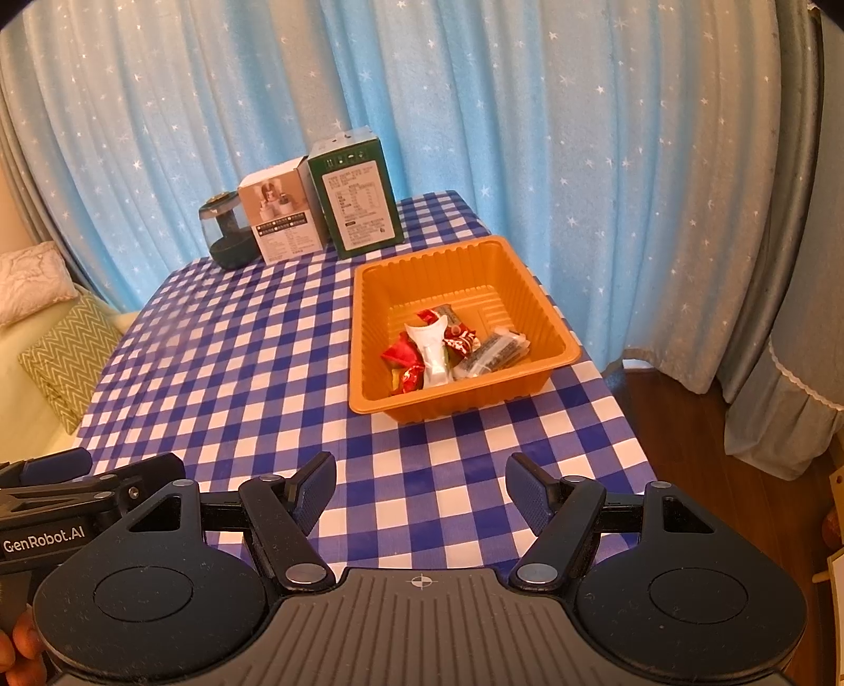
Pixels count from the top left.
The range from the camera to the white packet at (434, 349) is 16.9 in.
The estimated width of the orange ribbed plastic tray at (533, 301) is 8.6 in.
The orange ribbed plastic tray at (533, 301) lies at roughly 16.5 in from the camera.
